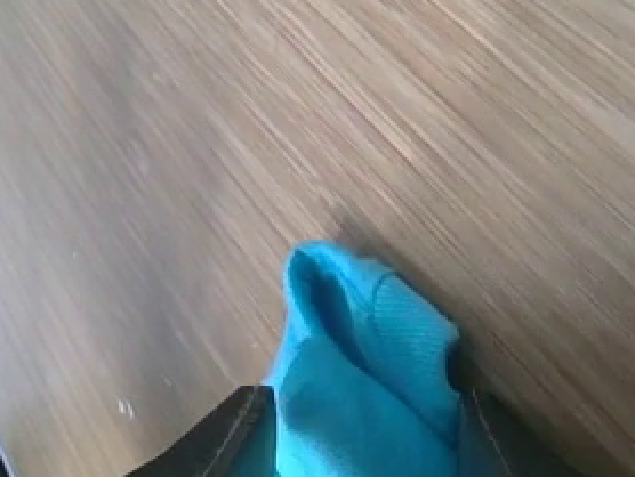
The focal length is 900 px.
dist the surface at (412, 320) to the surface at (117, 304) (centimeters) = 18
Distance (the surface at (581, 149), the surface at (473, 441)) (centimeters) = 4
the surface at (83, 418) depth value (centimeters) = 40
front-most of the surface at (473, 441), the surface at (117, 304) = surface at (473, 441)
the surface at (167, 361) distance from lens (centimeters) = 28
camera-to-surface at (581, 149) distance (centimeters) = 12
